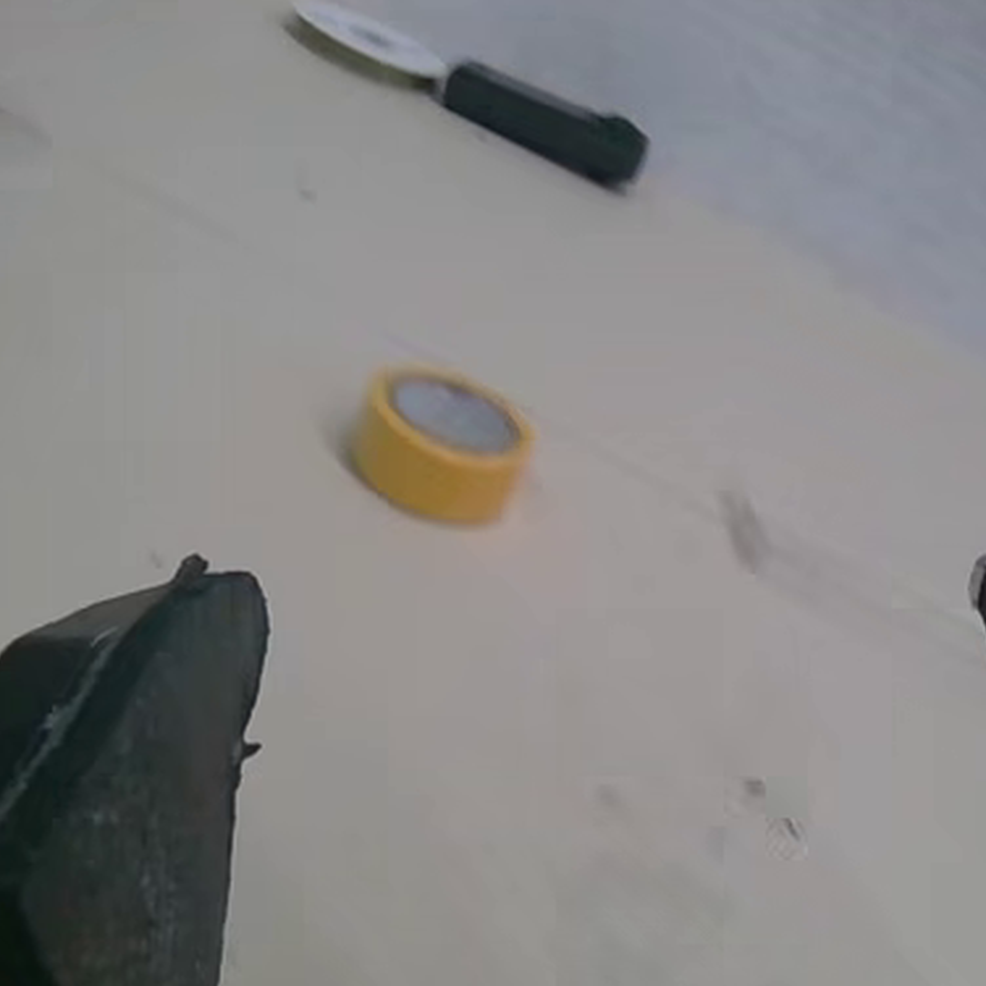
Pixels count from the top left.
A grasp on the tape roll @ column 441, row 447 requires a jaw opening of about 4.3 cm.
